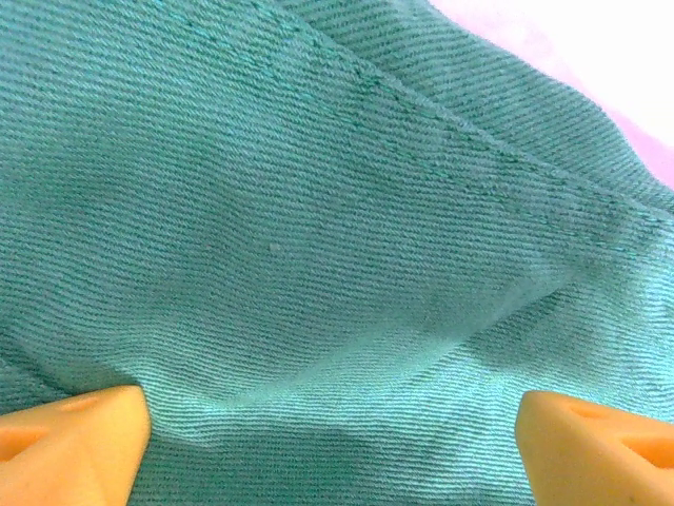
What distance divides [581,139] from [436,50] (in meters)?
0.043

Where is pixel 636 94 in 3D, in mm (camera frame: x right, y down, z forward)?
(80, -42, 106)

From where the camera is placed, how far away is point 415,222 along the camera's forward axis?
0.093 metres

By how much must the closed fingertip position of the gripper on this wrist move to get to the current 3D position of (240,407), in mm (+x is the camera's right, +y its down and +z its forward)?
(-22, 1, 3)

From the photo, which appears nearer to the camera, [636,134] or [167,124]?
[167,124]

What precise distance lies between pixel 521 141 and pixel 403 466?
85 mm

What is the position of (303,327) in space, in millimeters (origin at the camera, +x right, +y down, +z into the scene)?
(-6, 16, 93)

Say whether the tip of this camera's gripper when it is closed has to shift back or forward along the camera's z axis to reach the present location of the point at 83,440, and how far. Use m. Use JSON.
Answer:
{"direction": "back", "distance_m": 0.022}

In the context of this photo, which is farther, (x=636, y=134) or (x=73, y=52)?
(x=636, y=134)

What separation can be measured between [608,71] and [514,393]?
8.7 centimetres

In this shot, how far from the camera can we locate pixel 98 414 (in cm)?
7.7

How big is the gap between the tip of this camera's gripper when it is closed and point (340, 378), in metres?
0.009

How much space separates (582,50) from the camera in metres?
0.101

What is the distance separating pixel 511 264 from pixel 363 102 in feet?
0.165

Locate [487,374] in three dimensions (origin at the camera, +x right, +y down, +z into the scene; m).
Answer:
(0.042, 0.031, 0.110)

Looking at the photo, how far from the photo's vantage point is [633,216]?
3.99 inches

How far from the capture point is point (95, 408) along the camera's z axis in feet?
0.256

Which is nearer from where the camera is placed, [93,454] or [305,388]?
[93,454]

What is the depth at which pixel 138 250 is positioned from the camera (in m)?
0.084

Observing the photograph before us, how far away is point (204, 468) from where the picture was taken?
0.096 meters

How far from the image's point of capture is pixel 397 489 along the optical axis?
0.345 feet

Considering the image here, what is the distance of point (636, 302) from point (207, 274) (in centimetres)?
11.1

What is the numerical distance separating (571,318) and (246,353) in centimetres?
8.4

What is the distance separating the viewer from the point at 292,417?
0.329 feet

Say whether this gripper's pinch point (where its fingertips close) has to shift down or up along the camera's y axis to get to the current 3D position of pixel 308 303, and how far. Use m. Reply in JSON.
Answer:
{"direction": "up", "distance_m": 0.024}
